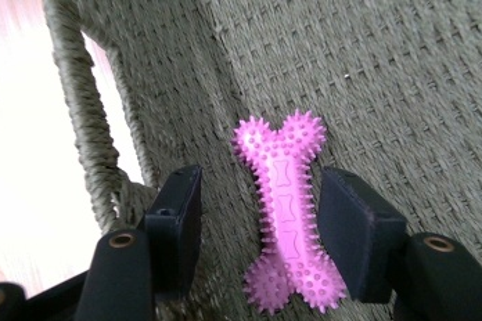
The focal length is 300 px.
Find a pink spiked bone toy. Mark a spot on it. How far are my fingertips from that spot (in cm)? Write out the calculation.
Where the fingertips would meet: at (254, 183), depth ≈ 11.2 cm
Pink spiked bone toy: at (292, 266), depth ≈ 17.0 cm
Forward = object depth - fingertip depth = 17.0 - 11.2 = 5.8 cm
Right of the fingertips ≈ 2.6 cm
Down from the fingertips ≈ 5.1 cm
Total distance = √(forward² + right² + down²) = √(5.8² + 2.6² + 5.1²) = 8.1 cm
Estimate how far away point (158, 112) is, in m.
0.208
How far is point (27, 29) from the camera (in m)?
0.270
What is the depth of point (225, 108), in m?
0.220
